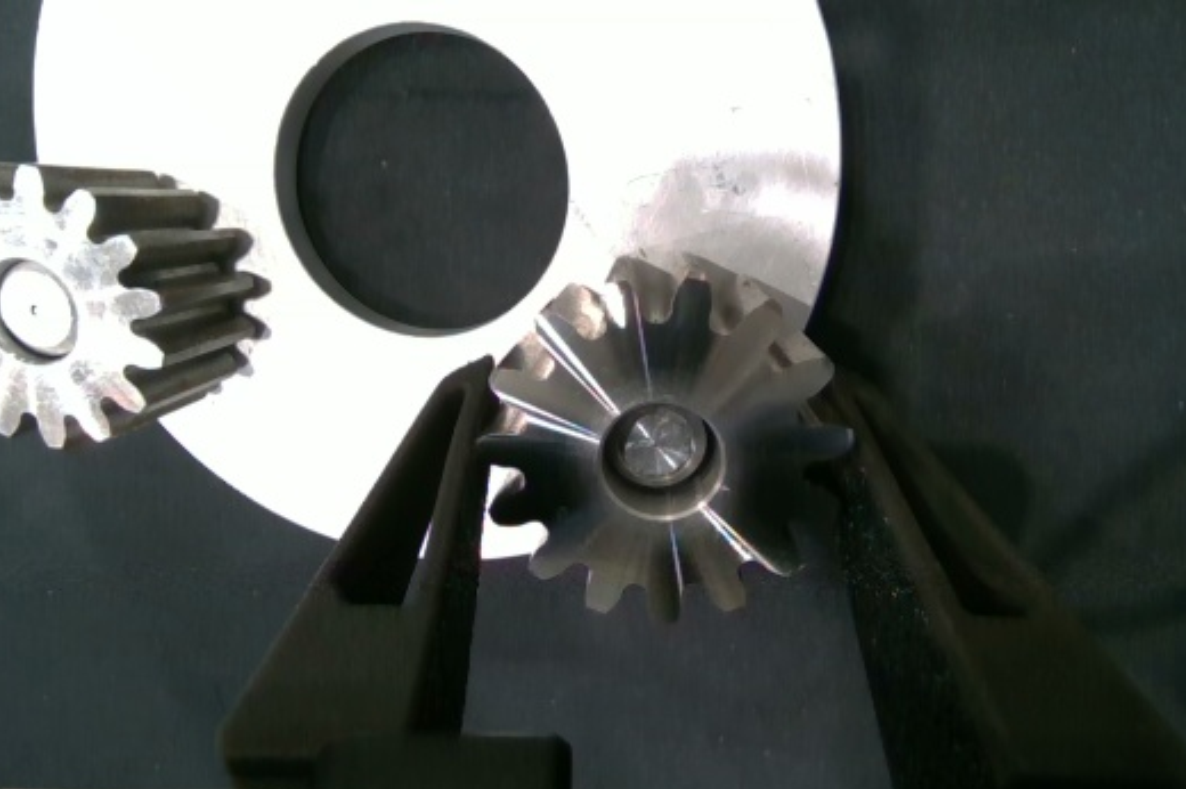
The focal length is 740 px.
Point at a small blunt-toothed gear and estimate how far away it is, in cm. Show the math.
Pixel: (80, 295)
Edges: (77, 169), (77, 436)
Size in pixels = 436 - 169 = 267 px
Actual size ~ 4.0 cm
Distance from the camera = focal length * actual size / size in pixels = 740 * 4.0 / 267 = 11.1 cm
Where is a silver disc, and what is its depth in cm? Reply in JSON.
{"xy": [685, 87], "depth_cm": 11.5}
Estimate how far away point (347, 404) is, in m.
0.135
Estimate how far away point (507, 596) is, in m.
0.152
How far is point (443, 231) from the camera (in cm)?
13.1
